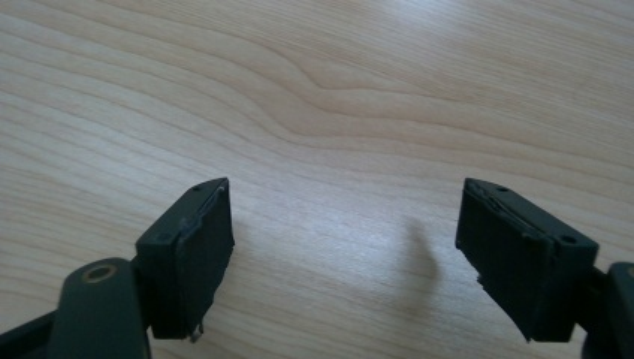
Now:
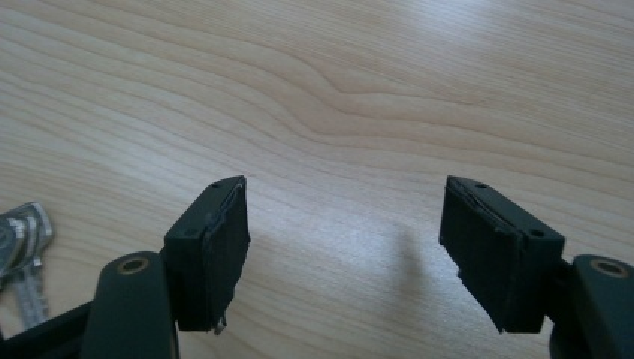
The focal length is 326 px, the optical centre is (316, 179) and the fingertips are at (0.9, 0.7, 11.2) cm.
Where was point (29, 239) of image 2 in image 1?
out of view
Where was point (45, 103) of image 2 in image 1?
out of view
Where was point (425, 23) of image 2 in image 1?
[408, 12]
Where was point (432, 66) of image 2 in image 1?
[418, 59]
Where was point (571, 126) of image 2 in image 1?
[560, 123]
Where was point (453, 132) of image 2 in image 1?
[442, 131]
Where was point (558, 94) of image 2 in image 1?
[545, 90]
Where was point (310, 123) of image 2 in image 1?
[288, 123]
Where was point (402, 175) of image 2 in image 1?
[391, 180]
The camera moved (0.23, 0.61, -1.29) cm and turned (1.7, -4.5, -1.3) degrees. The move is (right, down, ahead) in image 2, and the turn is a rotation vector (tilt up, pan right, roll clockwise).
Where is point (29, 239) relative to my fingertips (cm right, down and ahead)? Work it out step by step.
Same point in image 1: out of view, so can't triangulate
Estimated depth ~ 11.6 cm
Right of the camera = (x - centre x) * depth / focal length = (29 - 316) * 11.6 / 326 = -10.2 cm
Down from the camera = (y - centre y) * depth / focal length = (239 - 179) * 11.6 / 326 = 2.1 cm
From the fingertips = (right, down, depth) - fingertips = (-10.2, 2.1, 11.6) - (0.9, 0.7, 11.2) = (-11.1, 1.4, 0.4) cm
Between the fingers? no
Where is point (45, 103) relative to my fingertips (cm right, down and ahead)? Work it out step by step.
Same point in image 1: out of view, so can't triangulate
Estimated depth ~ 14.8 cm
Right of the camera = (x - centre x) * depth / focal length = (45 - 316) * 14.8 / 326 = -12.3 cm
Down from the camera = (y - centre y) * depth / focal length = (103 - 179) * 14.8 / 326 = -3.5 cm
From the fingertips = (right, down, depth) - fingertips = (-12.3, -3.5, 14.8) - (0.9, 0.7, 11.2) = (-13.2, -4.2, 3.6) cm
Between the fingers? no
